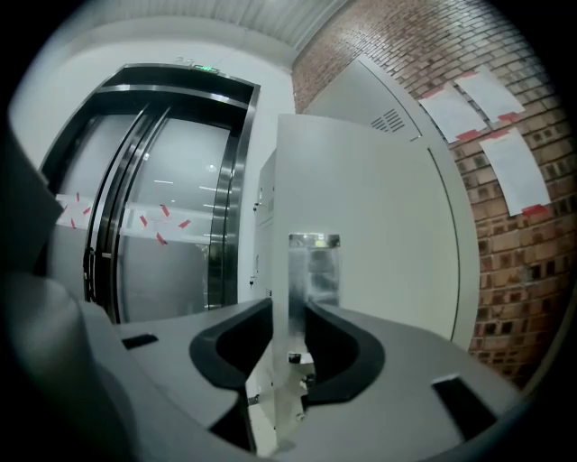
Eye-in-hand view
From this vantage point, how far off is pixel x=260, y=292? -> 27.0 inches
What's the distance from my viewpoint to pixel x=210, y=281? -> 33.8 inches
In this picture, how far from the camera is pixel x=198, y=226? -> 35.5 inches
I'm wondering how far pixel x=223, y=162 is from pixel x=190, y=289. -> 42.0 inches
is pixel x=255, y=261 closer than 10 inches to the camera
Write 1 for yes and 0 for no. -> 0
